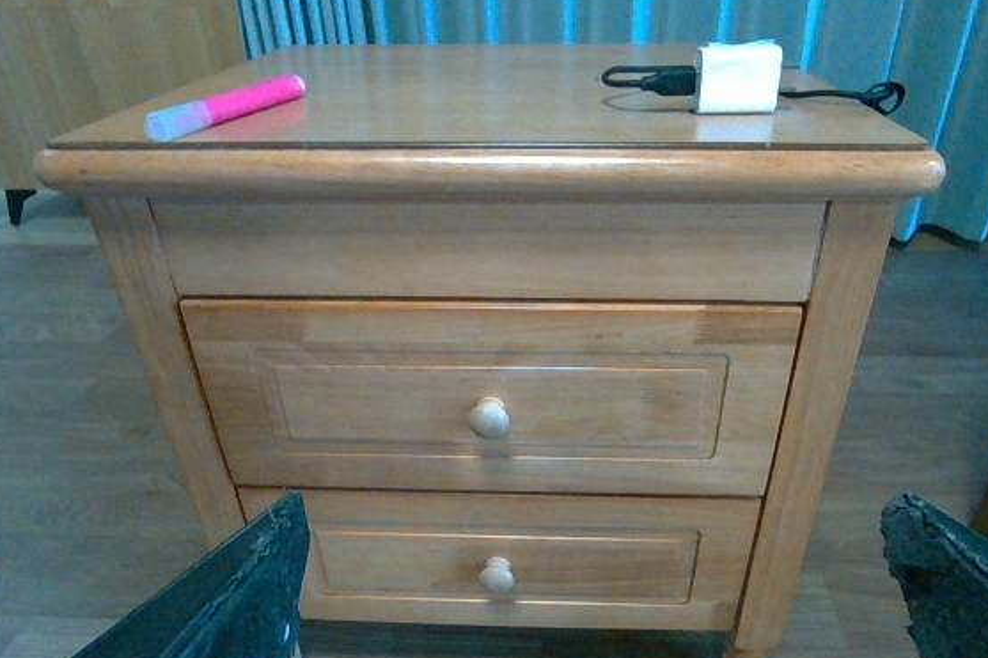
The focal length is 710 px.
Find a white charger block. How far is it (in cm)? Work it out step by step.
Location: (737, 77)
Opposite edges: (697, 77), (779, 77)
Apparent size = 779 − 697 = 82 px
Actual size ≈ 4.8 cm
Depth = focal length × actual size / apparent size = 710 × 4.8 / 82 = 41.6 cm
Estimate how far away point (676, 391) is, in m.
0.44
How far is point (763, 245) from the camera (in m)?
0.39
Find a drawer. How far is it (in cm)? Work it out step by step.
Location: (355, 396)
Opposite edges: (207, 393), (783, 400)
Apparent size = √((783 − 207)² + (400 − 393)²) = 576 px
Actual size ≈ 37.1 cm
Depth = focal length × actual size / apparent size = 710 × 37.1 / 576 = 45.7 cm
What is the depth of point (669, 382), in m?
0.44
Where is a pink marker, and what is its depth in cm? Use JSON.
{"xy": [178, 121], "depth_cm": 37.8}
